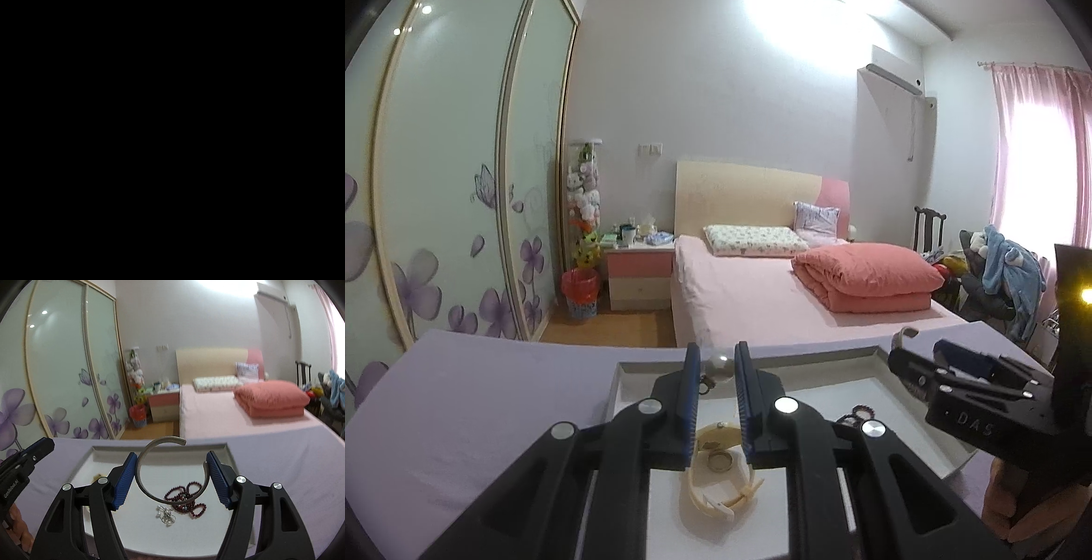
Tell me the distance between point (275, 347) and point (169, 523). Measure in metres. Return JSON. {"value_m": 2.797}
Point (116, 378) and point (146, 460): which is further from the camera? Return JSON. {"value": "point (116, 378)"}
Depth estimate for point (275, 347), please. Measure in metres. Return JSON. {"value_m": 1.592}
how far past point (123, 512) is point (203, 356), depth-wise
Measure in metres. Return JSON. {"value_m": 1.652}
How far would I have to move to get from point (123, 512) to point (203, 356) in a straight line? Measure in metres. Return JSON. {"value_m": 2.071}
